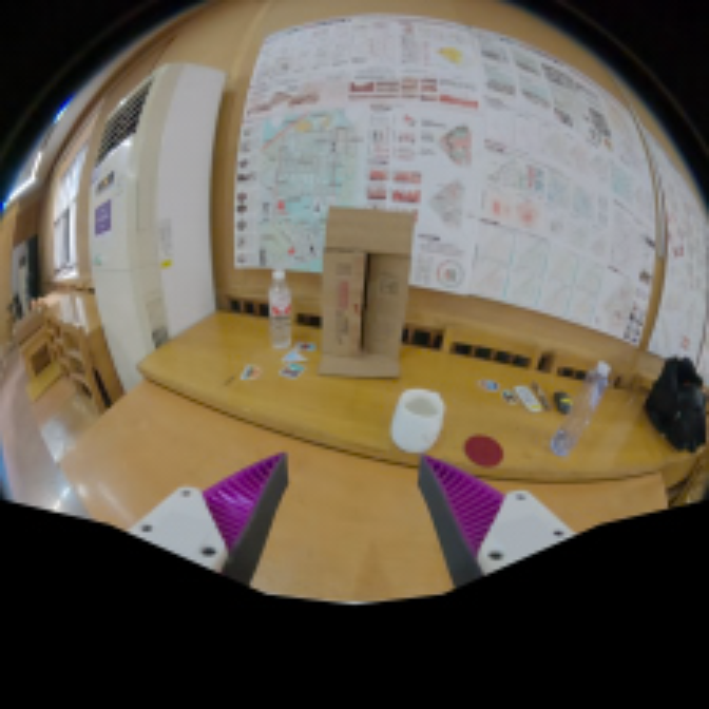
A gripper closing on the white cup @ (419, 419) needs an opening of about 0.090 m.
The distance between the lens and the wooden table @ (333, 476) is 0.493 m.
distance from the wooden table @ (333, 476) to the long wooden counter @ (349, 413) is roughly 0.145 m
